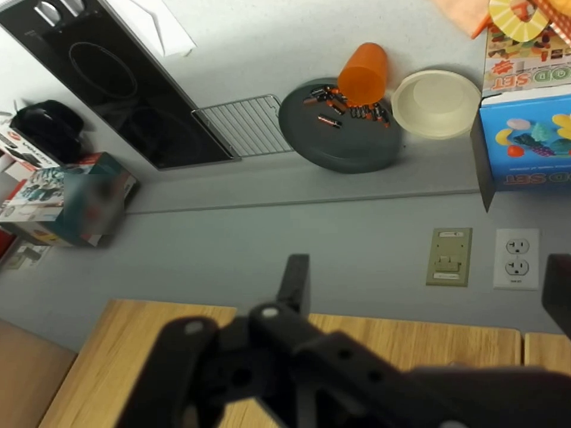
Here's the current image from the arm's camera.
[INFO] estimated width of the beige switch plate at x=448, y=257 (inches): 2.7
[INFO] farthest of the dark plate at x=338, y=142 and the white outlet at x=516, y=259: dark plate
[INFO] nearest to cam (the orange cup at x=364, y=74|the cream bowl at x=436, y=103): orange cup
[INFO] the orange cup at x=364, y=74 ↔ the cream bowl at x=436, y=103 distance (inches): 7.1
